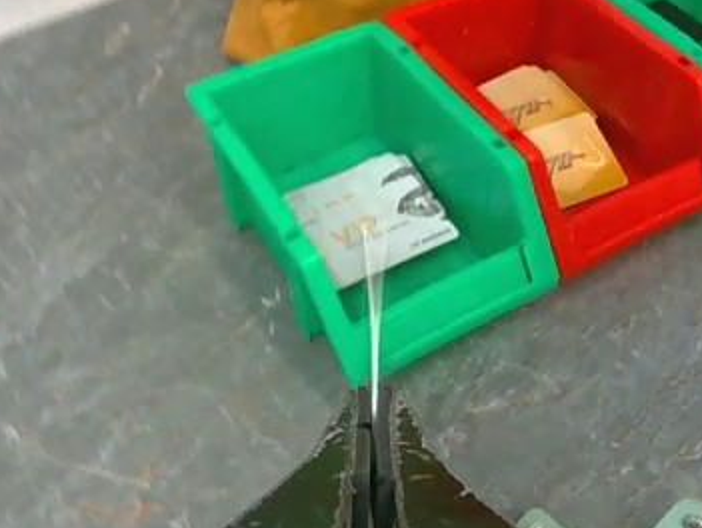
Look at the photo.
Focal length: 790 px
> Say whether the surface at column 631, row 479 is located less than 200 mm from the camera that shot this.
nope
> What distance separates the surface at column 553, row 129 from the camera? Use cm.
about 47.6 cm
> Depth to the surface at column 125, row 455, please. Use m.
about 0.376 m
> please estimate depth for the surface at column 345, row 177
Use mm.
about 459 mm
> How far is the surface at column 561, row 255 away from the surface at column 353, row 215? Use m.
about 0.117 m
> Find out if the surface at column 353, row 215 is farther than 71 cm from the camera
nope
